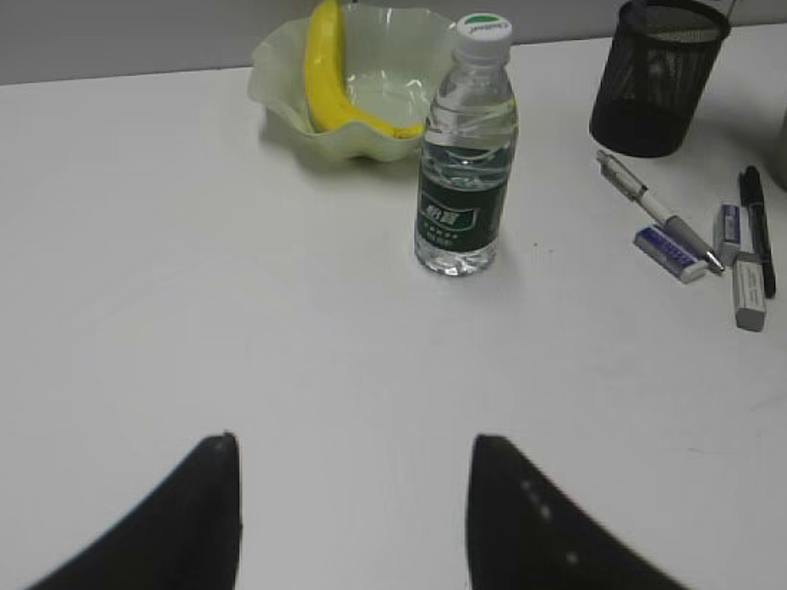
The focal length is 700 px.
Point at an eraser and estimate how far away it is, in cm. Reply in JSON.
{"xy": [654, 242], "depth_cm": 50.5}
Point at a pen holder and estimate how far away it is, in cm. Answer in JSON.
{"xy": [663, 53], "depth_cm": 52.7}
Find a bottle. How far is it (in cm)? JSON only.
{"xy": [472, 125], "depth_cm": 40.9}
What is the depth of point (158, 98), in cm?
66.5
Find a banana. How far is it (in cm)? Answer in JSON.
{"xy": [331, 108], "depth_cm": 57.8}
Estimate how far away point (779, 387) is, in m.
0.43
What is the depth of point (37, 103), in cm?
65.9
